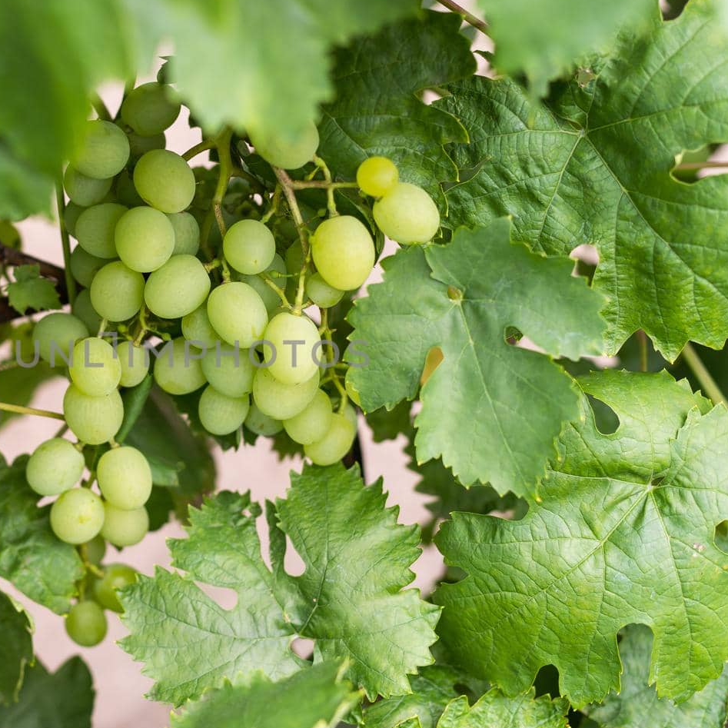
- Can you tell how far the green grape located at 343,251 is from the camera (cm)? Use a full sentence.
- Measured from the camera, the green grape located at 343,251 is 31 cm away.
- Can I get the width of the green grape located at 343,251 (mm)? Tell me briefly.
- The green grape located at 343,251 measures 17 mm across.
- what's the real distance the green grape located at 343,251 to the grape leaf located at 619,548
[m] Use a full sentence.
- A straight line from the green grape located at 343,251 to the grape leaf located at 619,548 would be 0.11 m long.
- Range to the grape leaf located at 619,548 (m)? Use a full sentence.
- The range from the camera to the grape leaf located at 619,548 is 0.34 m.
